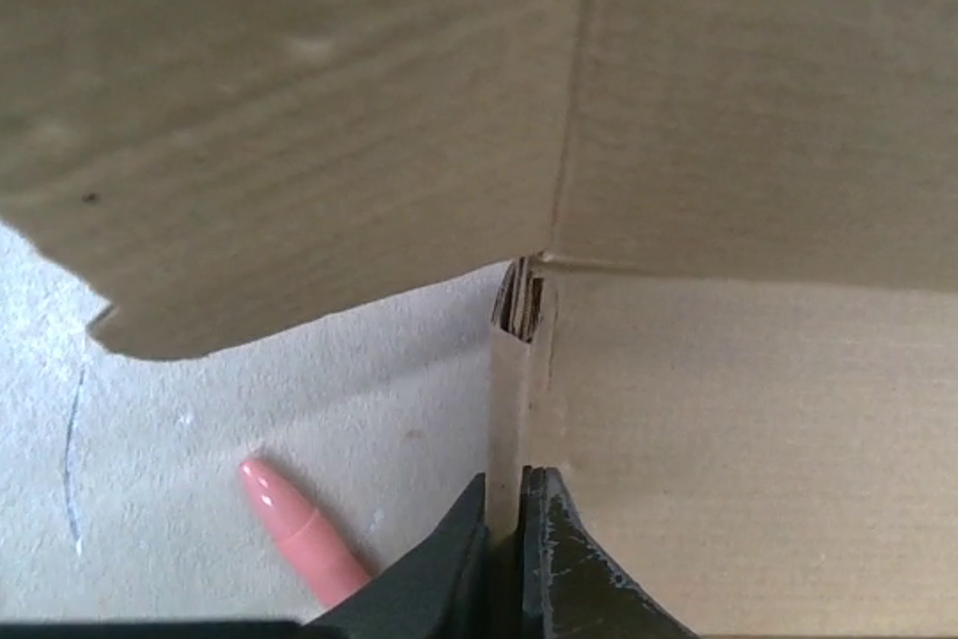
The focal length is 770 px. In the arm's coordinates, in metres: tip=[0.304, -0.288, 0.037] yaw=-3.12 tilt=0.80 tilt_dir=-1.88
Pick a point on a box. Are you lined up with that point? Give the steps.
Box: at (921, 383)
Where the gripper would land if it went straight down: (490, 450)
Offset right in the image: about 0.091 m
Offset up in the image: about 0.016 m
Image right, in the arm's axes = (cos(yaw), sin(yaw)) = (cos(-3.12), sin(-3.12)) = (-1.000, -0.022)
Image up, in the arm's axes = (-sin(yaw), cos(yaw)) = (0.022, -1.000)
Move = offset right * image right + offset up * image up = 0.091 * (-1.000, -0.022) + 0.016 * (0.022, -1.000) = (-0.091, -0.018) m
Goal = tip + move = (0.304, -0.288) + (-0.091, -0.018) = (0.213, -0.306) m
Distance to move = sqrt((-0.091)^2 + (-0.018)^2) = 0.093 m
Lined up (within 0.02 m)? 0.093 >= 0.02, so no
